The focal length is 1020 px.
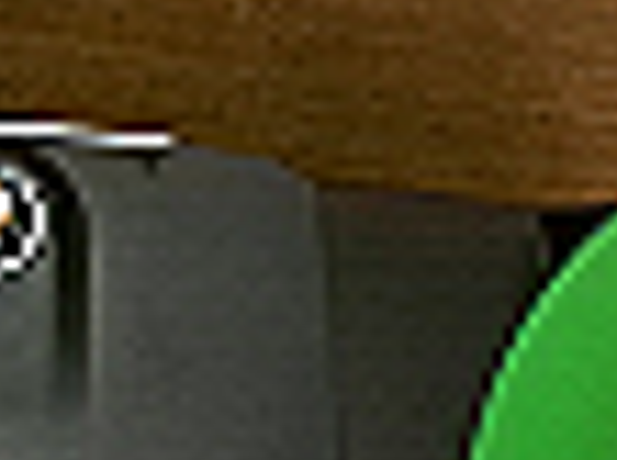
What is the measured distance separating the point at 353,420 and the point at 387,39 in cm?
45.1

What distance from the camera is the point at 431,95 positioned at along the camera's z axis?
85.4 centimetres

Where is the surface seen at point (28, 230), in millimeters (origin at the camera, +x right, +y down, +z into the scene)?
(-132, 0, 483)

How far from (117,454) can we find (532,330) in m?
0.34

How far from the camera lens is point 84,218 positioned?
1.650 feet

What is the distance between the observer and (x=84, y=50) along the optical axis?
767 mm

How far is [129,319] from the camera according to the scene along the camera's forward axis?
0.49 m

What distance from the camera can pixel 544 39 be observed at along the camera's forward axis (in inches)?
35.43

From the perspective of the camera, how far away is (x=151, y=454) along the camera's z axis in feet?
1.55

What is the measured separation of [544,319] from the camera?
0.499ft

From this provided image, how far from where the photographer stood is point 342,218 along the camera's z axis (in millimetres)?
635

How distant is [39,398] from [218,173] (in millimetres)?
151

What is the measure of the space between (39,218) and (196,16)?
42.8 cm

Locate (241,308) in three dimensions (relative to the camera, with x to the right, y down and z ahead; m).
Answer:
(-0.034, 0.040, 0.515)

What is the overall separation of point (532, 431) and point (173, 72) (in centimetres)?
68.5

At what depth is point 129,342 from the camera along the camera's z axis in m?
0.49

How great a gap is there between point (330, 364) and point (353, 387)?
0.05 metres

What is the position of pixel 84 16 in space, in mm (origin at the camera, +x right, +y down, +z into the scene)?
(-179, -171, 824)
